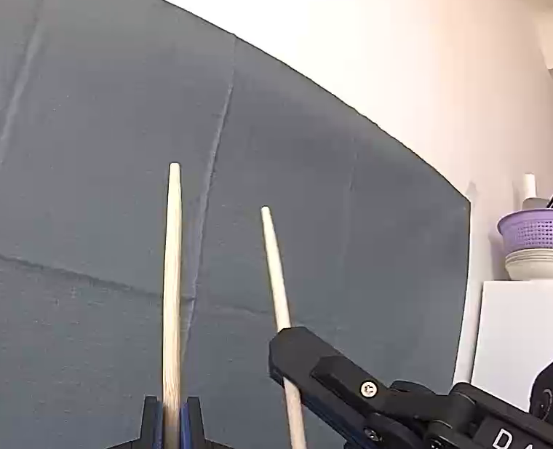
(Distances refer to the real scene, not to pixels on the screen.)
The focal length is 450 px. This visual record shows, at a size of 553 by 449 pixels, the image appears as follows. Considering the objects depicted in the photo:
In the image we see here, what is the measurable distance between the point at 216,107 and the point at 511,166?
91.9cm

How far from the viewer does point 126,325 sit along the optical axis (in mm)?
363

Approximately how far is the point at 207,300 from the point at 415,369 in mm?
416

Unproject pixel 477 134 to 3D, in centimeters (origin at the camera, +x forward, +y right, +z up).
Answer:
(92.5, 45.7, 21.0)

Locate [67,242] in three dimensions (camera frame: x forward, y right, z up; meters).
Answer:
(0.338, -0.169, -0.012)

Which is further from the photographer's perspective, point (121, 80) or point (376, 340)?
point (376, 340)

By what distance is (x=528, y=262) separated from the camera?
794 mm

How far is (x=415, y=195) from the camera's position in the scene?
27.67 inches

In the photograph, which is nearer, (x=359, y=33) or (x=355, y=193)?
(x=355, y=193)

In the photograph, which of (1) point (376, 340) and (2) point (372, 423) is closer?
(2) point (372, 423)

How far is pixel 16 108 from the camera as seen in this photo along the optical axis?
0.321 meters

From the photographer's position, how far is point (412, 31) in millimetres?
778

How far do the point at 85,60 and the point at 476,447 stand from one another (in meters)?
0.405

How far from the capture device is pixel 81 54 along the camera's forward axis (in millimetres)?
365

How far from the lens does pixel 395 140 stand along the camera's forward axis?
67.8cm

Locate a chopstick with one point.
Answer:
(170, 298)

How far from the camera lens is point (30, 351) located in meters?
0.304

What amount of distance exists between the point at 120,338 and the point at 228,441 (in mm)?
164
